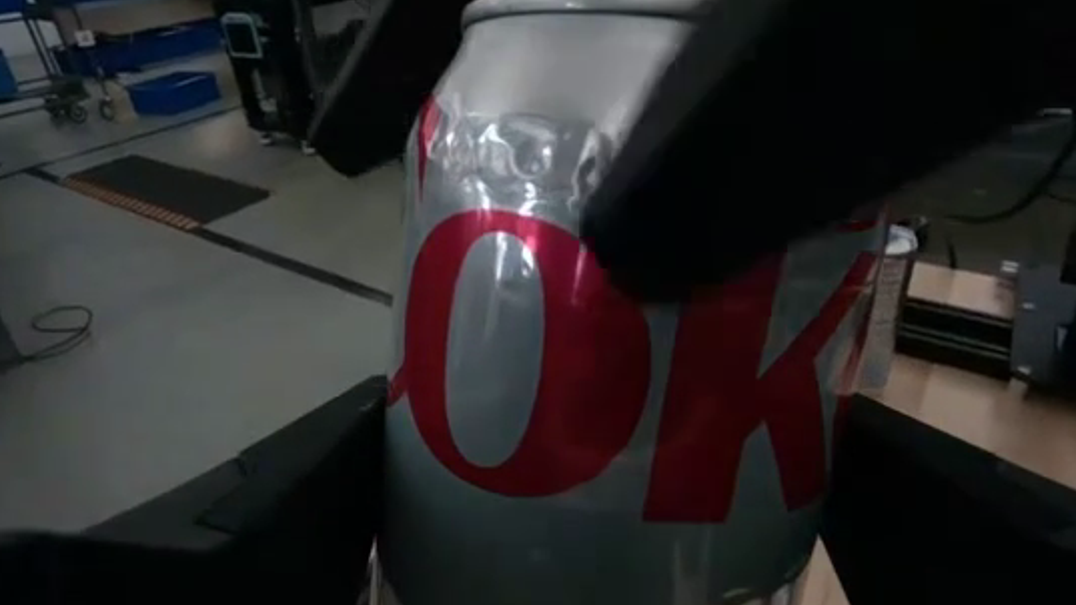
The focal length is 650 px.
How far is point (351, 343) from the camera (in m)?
2.140
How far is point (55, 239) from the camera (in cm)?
297.3
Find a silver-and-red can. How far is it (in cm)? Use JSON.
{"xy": [614, 423], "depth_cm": 7.0}
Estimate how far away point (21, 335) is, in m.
2.280
